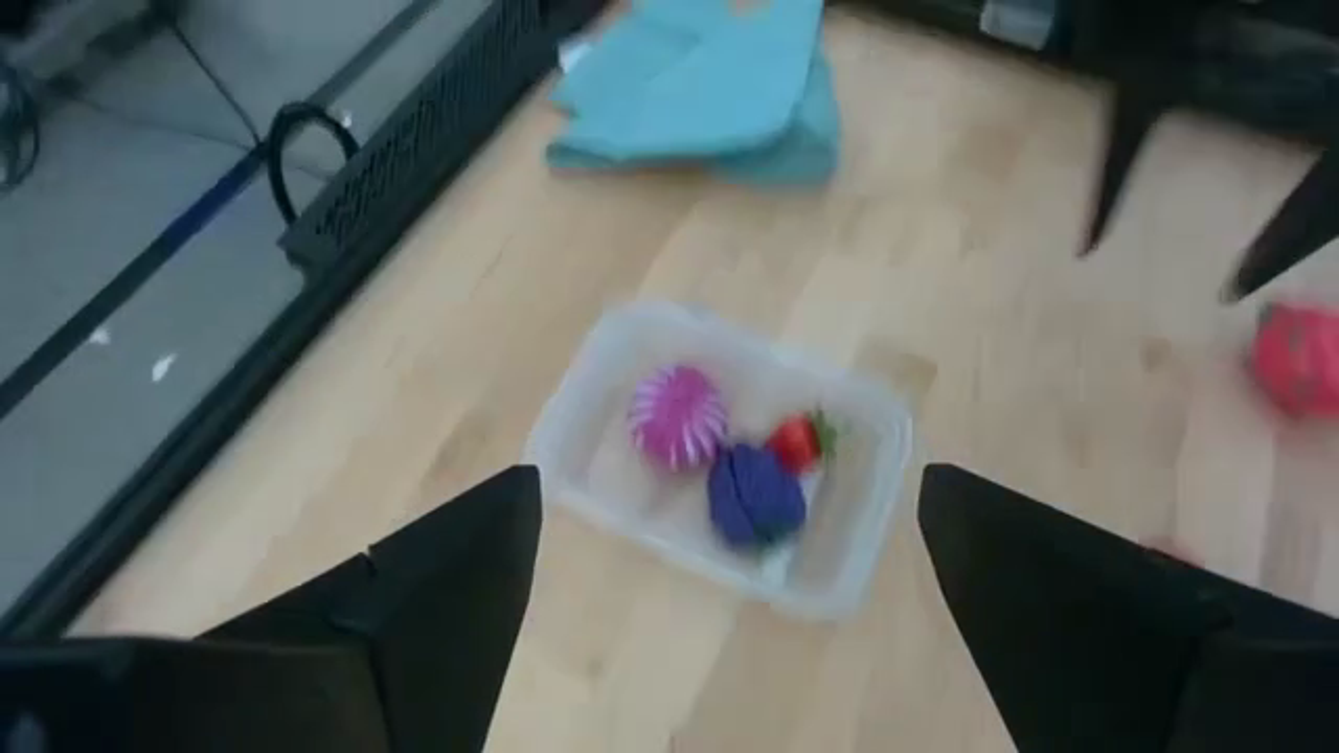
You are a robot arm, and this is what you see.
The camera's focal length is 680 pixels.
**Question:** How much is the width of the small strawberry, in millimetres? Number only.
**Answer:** 32

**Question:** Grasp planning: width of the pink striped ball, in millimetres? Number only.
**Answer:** 50

